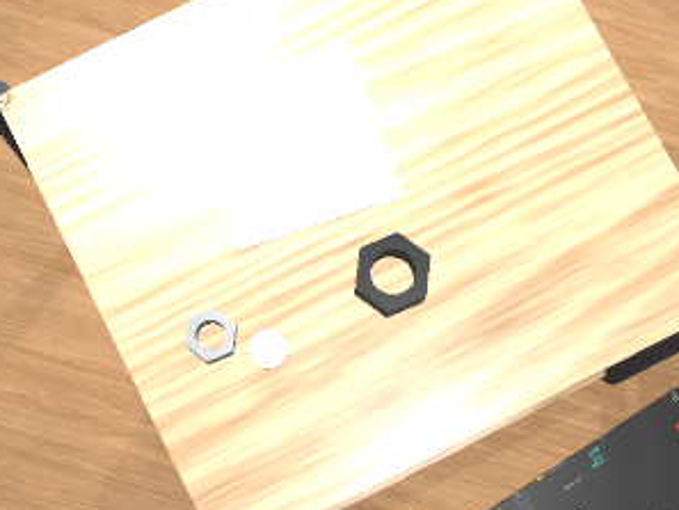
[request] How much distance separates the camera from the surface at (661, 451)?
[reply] 100.4 cm
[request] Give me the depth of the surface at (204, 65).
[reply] 74.6 cm
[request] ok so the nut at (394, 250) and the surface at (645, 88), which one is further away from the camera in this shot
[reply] the surface at (645, 88)
